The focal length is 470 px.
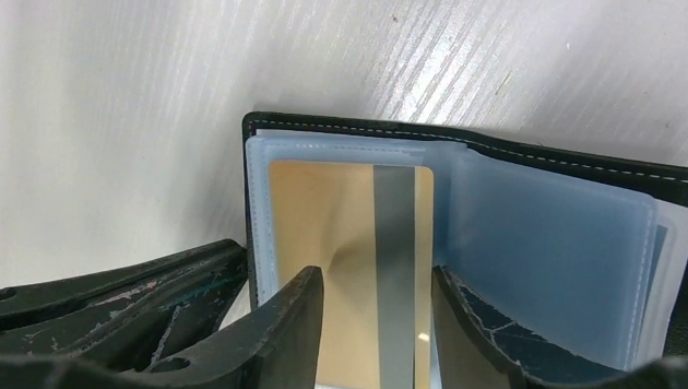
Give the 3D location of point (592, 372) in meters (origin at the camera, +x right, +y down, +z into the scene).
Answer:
(0.037, 0.027, 0.066)

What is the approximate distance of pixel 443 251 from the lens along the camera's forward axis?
0.144 metres

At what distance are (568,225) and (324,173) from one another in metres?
0.073

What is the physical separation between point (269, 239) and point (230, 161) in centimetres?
4.1

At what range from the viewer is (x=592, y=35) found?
0.406ft

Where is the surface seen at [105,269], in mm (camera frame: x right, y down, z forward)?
(-118, 37, 241)

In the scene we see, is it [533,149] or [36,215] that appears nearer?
[533,149]

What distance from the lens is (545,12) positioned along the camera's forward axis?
12.8 cm

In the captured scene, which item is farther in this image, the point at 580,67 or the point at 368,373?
the point at 368,373

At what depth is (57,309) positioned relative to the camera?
14.3cm

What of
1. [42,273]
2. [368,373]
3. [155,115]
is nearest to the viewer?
[368,373]

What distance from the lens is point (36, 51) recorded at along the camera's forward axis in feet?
0.720

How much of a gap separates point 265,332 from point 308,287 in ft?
0.105

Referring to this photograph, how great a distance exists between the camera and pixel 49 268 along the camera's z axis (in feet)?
0.857

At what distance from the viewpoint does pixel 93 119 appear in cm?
21.6

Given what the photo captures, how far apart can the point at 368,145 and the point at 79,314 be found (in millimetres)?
99

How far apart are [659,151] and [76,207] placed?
0.244m

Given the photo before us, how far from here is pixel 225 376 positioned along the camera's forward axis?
0.065m

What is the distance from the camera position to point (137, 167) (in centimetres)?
21.2

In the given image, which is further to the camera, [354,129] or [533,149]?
[354,129]

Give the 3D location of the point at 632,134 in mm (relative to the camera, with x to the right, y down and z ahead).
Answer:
(80, -17, 125)

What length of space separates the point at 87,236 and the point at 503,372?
230mm

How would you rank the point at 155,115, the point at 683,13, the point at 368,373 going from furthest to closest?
the point at 155,115 → the point at 368,373 → the point at 683,13
